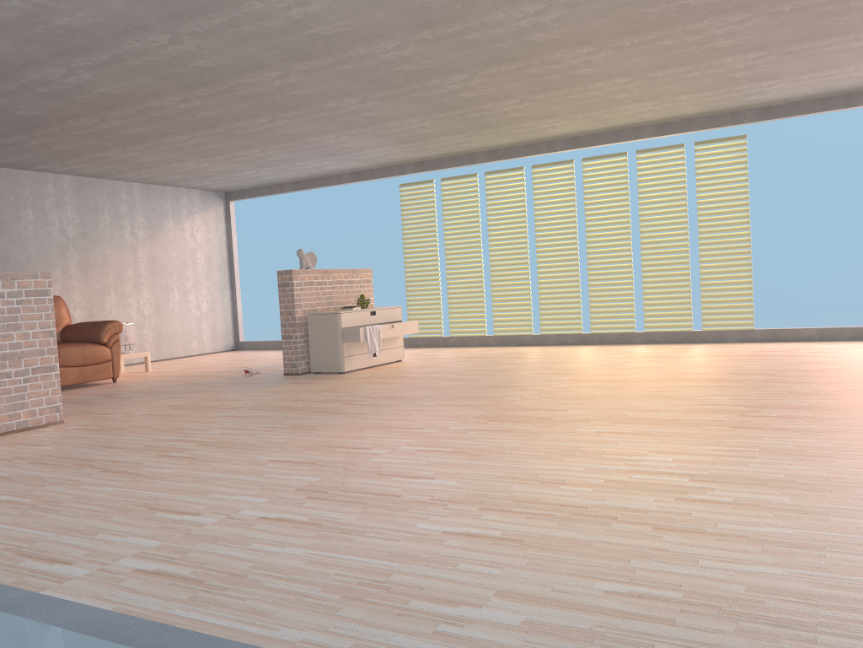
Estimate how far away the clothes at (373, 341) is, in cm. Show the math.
Endpoints: (371, 325), (377, 356)
Actual span ≈ 30.9 cm
Span in pixels = √((377 − 371)² + (356 − 325)²) = 32 px
Focal length ≈ 750 px
Distance = focal length × actual span / span in pixels = 750 × 30.9 / 32 = 724.2 cm
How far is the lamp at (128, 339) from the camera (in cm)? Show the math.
Endpoints: (127, 322), (127, 353)
Actual span ≈ 37.2 cm
Span in pixels = 353 − 322 = 31 px
Distance = focal length × actual span / span in pixels = 750 × 37.2 / 31 = 900.0 cm
